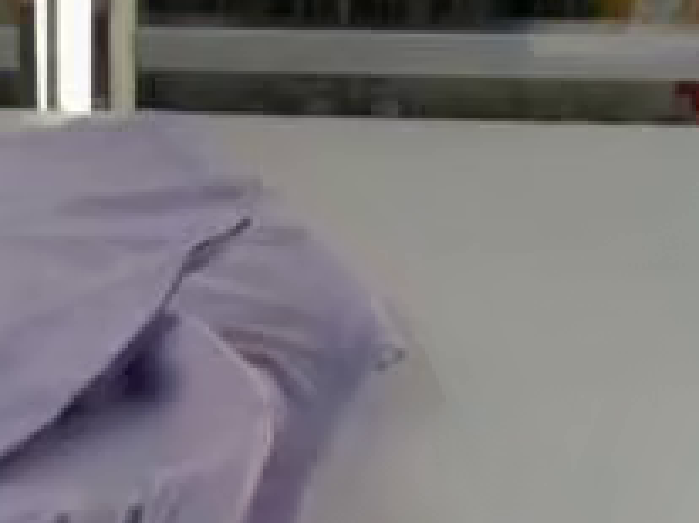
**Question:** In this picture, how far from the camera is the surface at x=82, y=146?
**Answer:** 519 mm

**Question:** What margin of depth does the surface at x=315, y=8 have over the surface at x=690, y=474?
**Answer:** 774 mm

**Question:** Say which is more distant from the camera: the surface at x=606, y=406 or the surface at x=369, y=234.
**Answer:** The surface at x=369, y=234

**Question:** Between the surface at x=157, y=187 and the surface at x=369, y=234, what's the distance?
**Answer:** 92 mm

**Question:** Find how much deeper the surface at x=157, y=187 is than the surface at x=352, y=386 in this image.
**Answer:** 119 mm

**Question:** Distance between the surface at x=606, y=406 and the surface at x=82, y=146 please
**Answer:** 271 mm

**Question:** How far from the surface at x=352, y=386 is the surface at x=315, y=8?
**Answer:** 802 mm

